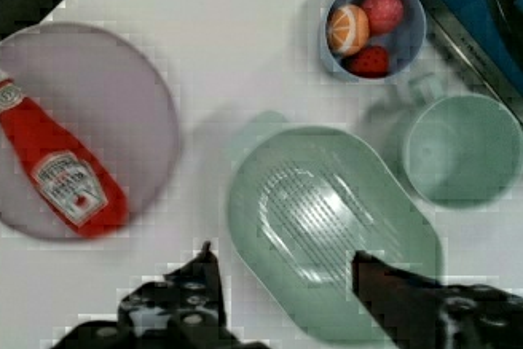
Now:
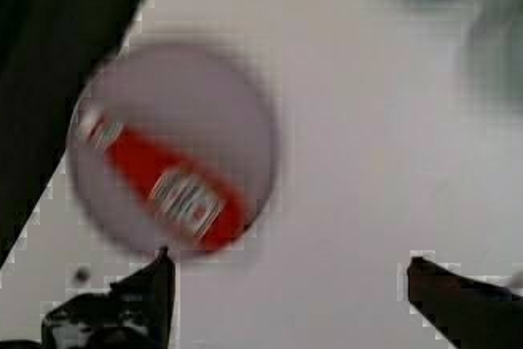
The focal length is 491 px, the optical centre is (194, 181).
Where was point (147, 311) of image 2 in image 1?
on the gripper
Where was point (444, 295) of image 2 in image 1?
on the gripper
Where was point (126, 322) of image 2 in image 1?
on the gripper
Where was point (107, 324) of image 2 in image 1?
on the gripper
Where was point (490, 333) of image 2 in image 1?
on the gripper
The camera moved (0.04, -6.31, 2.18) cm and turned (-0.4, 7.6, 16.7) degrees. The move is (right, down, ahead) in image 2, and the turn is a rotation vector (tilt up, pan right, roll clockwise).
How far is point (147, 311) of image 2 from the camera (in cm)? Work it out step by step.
Match in image 1: it moves with the camera, so can't triangulate
Depth ≈ 11.5 cm
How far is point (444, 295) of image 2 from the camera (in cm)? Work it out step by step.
Match in image 1: it moves with the camera, so can't triangulate
Depth ≈ 15.0 cm
